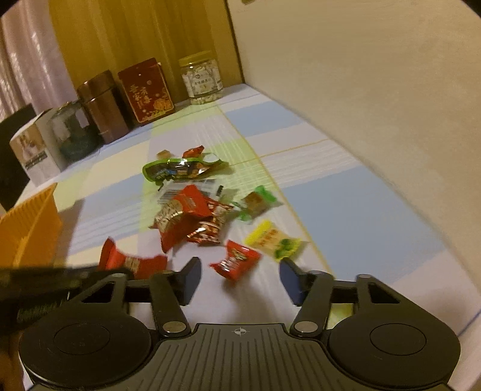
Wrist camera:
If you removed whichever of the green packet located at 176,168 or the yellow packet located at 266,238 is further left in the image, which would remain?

The yellow packet.

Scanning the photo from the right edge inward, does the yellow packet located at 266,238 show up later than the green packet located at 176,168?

No.

